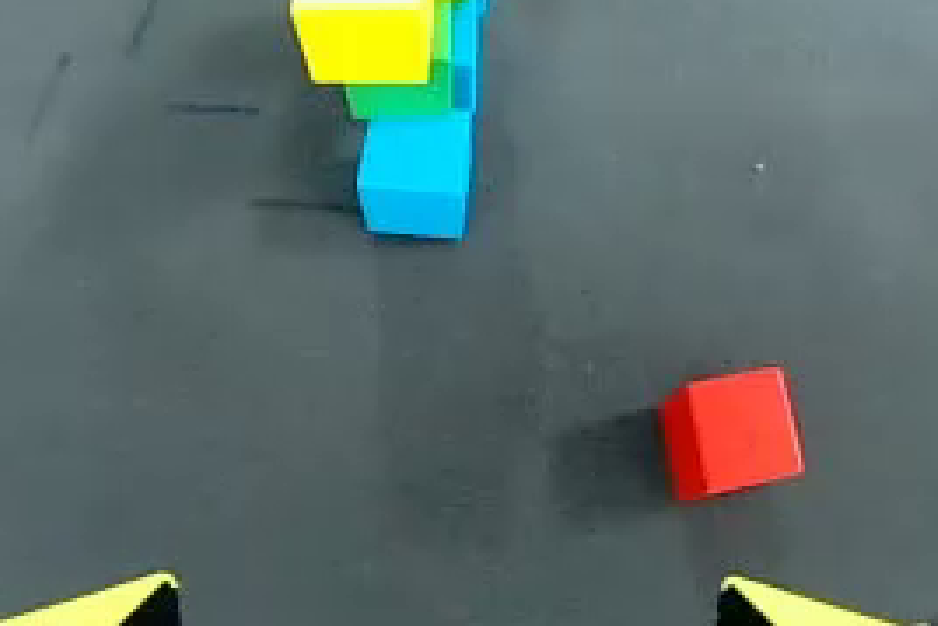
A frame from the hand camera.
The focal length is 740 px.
In the horizontal range covered by the red cube near x=729, y=428 and the blue cube near x=418, y=166, is the blue cube near x=418, y=166 at the left or right end?
left
Suppose the picture is shown in a mirror. Does the red cube near x=729, y=428 then appear on the left?
yes
Were the photo printed and hung upside down on a wall, which of the red cube near x=729, y=428 or the blue cube near x=418, y=166 would be seen nearer the ceiling?
the red cube
